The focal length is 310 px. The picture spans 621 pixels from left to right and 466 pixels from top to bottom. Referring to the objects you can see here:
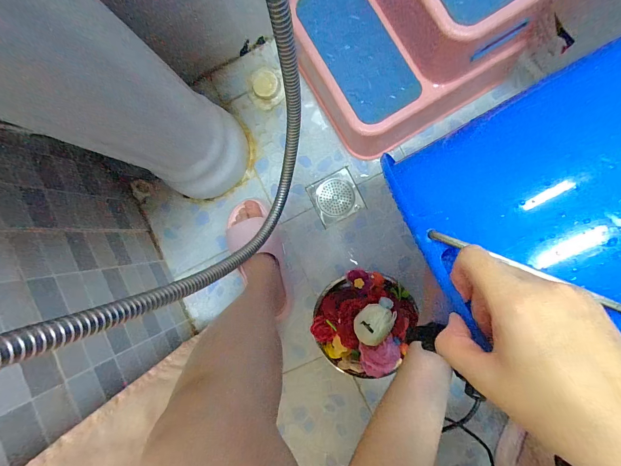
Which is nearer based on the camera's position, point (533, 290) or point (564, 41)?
point (533, 290)

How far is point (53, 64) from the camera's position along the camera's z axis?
31.9 cm

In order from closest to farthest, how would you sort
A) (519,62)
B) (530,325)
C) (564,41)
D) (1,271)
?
1. (530,325)
2. (1,271)
3. (564,41)
4. (519,62)

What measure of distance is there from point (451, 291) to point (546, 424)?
0.09 meters

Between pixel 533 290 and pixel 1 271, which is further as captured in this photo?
pixel 1 271

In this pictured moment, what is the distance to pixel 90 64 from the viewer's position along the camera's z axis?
344 mm

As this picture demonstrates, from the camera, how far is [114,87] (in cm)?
37.8

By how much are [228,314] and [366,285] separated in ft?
0.81

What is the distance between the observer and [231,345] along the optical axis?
365 mm

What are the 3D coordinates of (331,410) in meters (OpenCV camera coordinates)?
(0.044, 0.375, 0.647)

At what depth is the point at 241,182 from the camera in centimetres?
69.6

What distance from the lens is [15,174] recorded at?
445 millimetres

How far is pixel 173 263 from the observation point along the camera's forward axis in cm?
69.8

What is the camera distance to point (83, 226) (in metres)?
0.54

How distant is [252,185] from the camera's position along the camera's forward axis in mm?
693

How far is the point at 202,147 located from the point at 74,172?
24.0 cm

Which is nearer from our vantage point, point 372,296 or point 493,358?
point 493,358

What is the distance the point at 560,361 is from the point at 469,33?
427 mm

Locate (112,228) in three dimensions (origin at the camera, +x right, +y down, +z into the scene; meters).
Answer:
(-0.390, -0.008, 0.603)

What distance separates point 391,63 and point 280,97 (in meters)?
0.25

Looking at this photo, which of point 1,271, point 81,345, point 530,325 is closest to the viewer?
point 530,325

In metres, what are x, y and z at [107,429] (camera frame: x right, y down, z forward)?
(-0.216, 0.209, 0.326)

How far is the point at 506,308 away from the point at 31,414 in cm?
49.8
